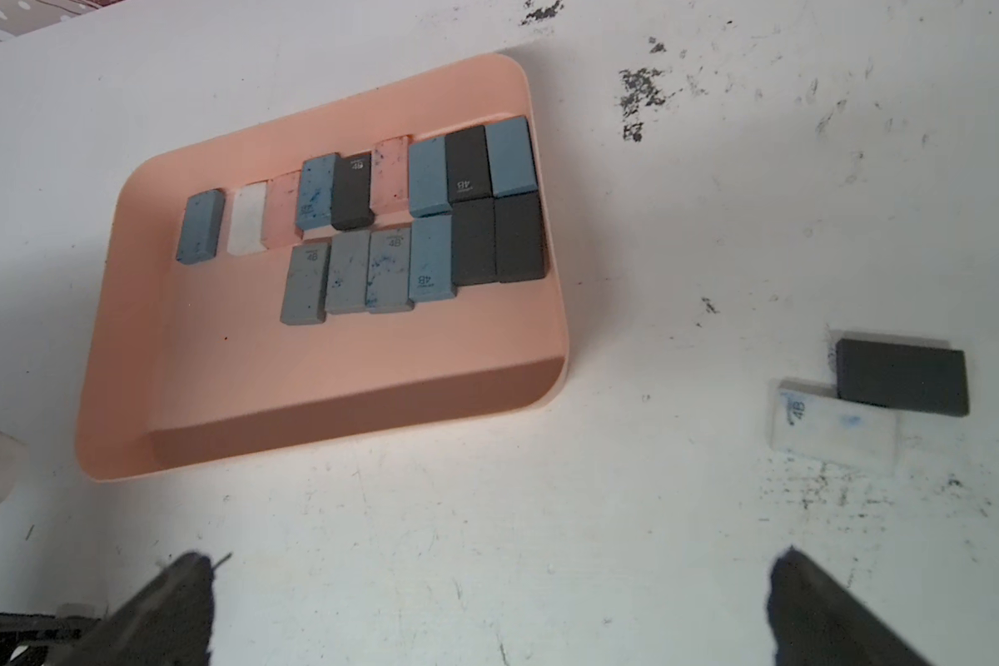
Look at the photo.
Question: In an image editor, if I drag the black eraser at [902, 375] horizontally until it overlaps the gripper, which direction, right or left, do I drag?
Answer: left

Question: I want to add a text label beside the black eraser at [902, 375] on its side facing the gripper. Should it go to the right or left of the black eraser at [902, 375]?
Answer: left

